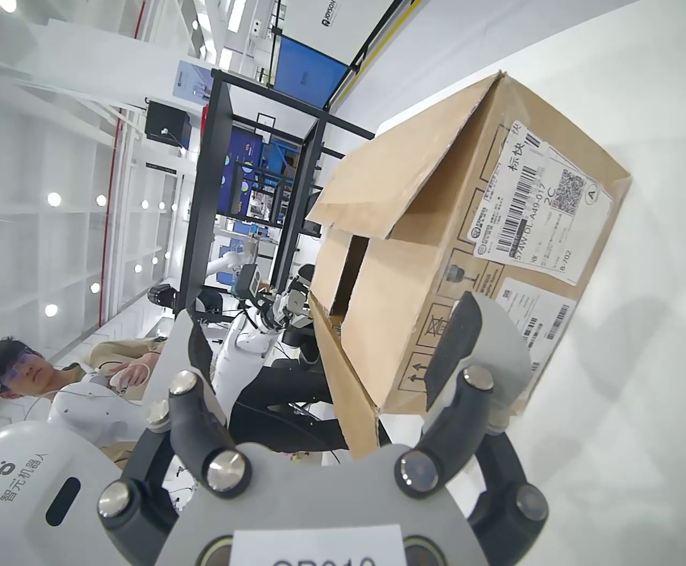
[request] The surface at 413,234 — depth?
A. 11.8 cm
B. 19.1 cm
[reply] B
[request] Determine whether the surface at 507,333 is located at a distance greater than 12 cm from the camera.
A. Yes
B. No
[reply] B
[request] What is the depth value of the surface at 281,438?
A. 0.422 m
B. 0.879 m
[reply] B
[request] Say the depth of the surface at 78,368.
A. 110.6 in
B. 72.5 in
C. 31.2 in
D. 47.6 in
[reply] C
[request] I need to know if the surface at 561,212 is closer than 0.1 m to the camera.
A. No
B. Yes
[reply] A
